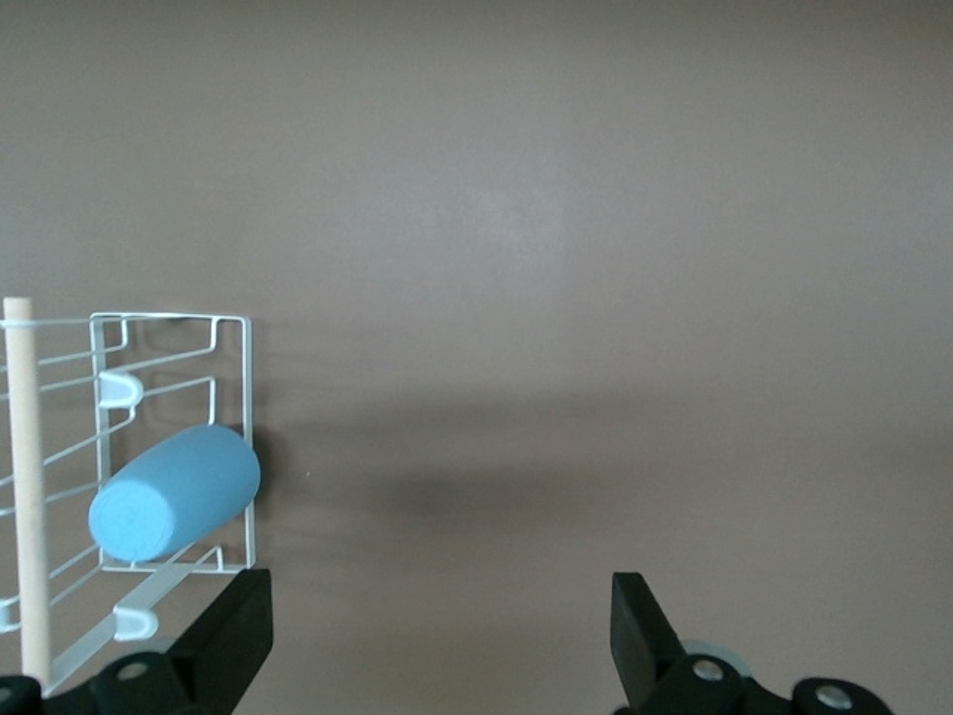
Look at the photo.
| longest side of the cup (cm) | 14 |
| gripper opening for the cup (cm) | 7 |
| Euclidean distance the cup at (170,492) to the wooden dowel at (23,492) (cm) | 8 |
